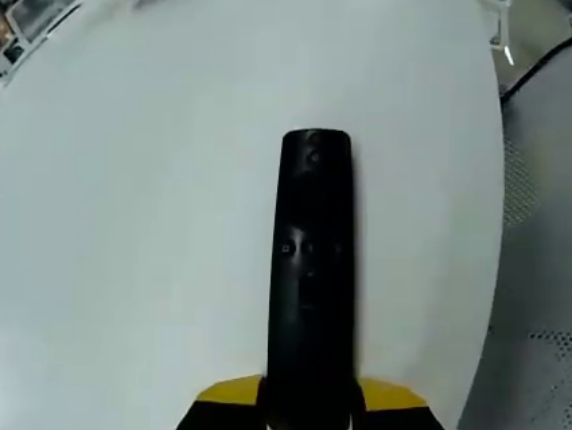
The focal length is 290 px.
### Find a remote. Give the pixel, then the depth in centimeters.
(314, 279), 11.2cm

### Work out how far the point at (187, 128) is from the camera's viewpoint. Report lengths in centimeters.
In this image, the depth of the point at (187, 128) is roughly 18.0cm.

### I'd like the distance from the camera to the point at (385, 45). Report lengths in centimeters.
The camera is separated from the point at (385, 45) by 19.0cm.

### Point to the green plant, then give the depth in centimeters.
I don't see any green plant in this image.

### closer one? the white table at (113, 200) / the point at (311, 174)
Between the white table at (113, 200) and the point at (311, 174), the one more in the foreground is the point at (311, 174).

